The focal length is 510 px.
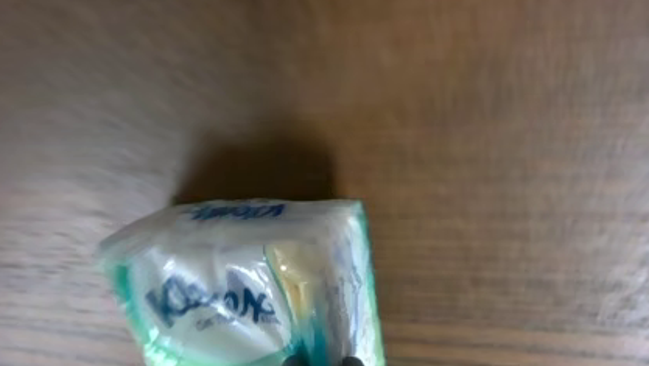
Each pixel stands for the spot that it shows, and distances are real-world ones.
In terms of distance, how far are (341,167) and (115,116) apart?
5.4 cm

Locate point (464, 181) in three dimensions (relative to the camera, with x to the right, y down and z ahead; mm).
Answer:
(29, 0, 105)

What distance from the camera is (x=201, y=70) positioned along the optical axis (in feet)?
0.353

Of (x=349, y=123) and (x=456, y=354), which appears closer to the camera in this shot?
(x=349, y=123)

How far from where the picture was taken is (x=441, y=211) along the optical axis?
0.109 meters

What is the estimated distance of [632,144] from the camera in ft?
0.306

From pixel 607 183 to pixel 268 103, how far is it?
6.9cm

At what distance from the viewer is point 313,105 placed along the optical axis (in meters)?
0.105

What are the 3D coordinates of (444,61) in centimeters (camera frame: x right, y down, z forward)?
(2.2, -2.3, 9.5)

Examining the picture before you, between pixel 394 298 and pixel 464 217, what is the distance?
0.028 m

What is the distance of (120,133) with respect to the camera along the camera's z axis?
0.120 metres

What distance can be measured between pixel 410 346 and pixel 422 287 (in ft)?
0.065

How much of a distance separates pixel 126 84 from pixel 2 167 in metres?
0.050

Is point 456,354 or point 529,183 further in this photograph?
point 456,354

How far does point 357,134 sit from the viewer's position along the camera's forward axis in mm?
106

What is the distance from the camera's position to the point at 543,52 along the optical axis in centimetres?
9.0

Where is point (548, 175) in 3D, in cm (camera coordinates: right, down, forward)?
(4.4, -0.1, 10.0)

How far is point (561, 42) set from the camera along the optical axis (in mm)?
89

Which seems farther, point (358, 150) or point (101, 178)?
point (101, 178)

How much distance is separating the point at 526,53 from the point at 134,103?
3.27 inches

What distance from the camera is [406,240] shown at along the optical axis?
0.114 m
